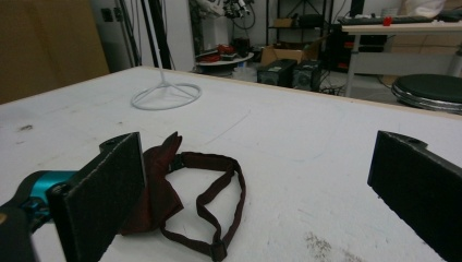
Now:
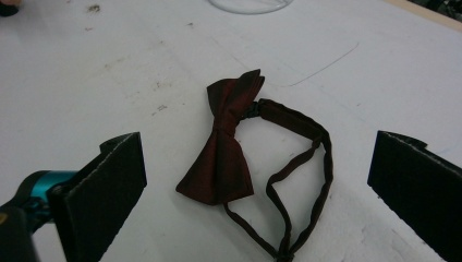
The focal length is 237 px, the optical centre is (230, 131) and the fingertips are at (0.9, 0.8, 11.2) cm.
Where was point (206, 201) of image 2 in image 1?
[144, 229]
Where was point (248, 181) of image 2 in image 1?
[178, 200]
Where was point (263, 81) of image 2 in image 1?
[181, 139]
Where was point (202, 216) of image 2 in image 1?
[143, 249]
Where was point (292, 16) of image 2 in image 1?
[201, 105]
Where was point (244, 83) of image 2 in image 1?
[166, 143]
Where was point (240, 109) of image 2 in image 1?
[165, 160]
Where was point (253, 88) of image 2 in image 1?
[174, 145]
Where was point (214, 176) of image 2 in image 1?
[149, 209]
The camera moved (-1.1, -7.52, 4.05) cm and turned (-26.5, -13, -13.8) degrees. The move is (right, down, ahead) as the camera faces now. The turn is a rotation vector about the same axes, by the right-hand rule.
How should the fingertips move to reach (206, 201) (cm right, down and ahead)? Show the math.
Match in image 1: (144, 229)
Lens distortion: small
Corrected for the turn = (144, 229) rotated by (26.5, 13, 13.8) degrees = (199, 98)
Shift in y = 98 - 201 = -103 px
Pixels from centre = 98 - 131 = -33 px
Depth = (focal length * move down - pixels from centre * move ahead) / shift = (237 * (-7.52) - (-33) * 4.05) / (-103) = (-1782.24 - (-133.65)) / (-103) = -1648.59 / (-103) = 16.0 cm
Right of the camera = (x - centre x) * depth / focal length = (206 - 230) * 16.0 / 237 = -1.6 cm
Down from the camera = (y - centre y) * depth / focal length = (201 - 131) * 16.0 / 237 = 4.7 cm
From the fingertips = (right, down, depth) - fingertips = (-1.6, 4.7, 16.0) - (0.9, 0.8, 11.2) = (-2.5, 3.9, 4.8) cm
If I closed now, would that point be between the fingertips? no
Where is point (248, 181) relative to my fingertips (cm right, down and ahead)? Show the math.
Match in image 1: (178, 200)
Lens distortion: small
Corrected for the turn = (178, 200) rotated by (26.5, 13, 13.8) degrees = (232, 81)
Shift in y = 81 - 181 = -100 px
Pixels from centre = 81 - 131 = -50 px
Depth = (focal length * move down - pixels from centre * move ahead) / shift = (237 * (-7.52) - (-50) * 4.05) / (-100) = (-1782.24 - (-202.5)) / (-100) = -1579.74 / (-100) = 15.8 cm
Right of the camera = (x - centre x) * depth / focal length = (248 - 230) * 15.8 / 237 = 1.2 cm
Down from the camera = (y - centre y) * depth / focal length = (181 - 131) * 15.8 / 237 = 3.3 cm
From the fingertips = (right, down, depth) - fingertips = (1.2, 3.3, 15.8) - (0.9, 0.8, 11.2) = (0.3, 2.5, 4.6) cm
If I closed now, would that point be between the fingertips? no
